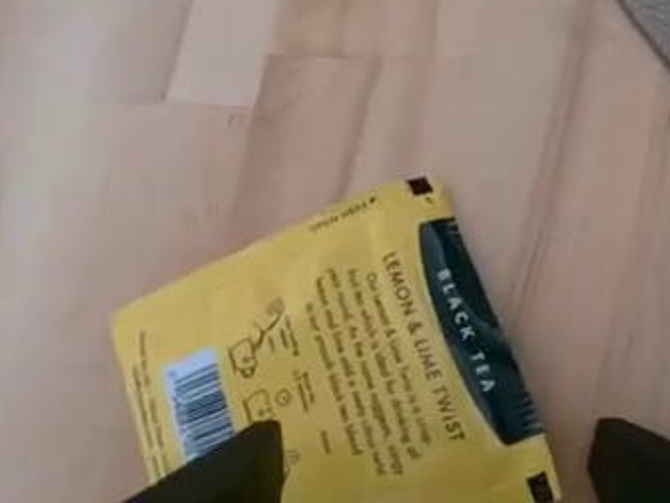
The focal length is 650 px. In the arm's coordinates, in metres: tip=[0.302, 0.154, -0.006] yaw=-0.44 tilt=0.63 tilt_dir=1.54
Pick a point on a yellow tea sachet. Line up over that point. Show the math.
Yellow tea sachet: at (332, 382)
Spot straight below the gripper: (447, 453)
Offset right in the image ~ -0.020 m
Offset up in the image ~ 0.013 m
Image right, in the arm's axes = (cos(yaw), sin(yaw)) = (cos(-0.44), sin(-0.44)) = (0.905, -0.426)
Image up, in the arm's axes = (-sin(yaw), cos(yaw)) = (0.426, 0.905)
Move = offset right * image right + offset up * image up = -0.020 * (0.905, -0.426) + 0.013 * (0.426, 0.905) = (-0.013, 0.020) m
New position = tip + move = (0.302, 0.154) + (-0.013, 0.020) = (0.289, 0.174) m
Length of the move = sqrt((-0.013)**2 + 0.020**2) = 0.024 m
Lined up already (within 0.02 m)? 0.024 >= 0.02, so no
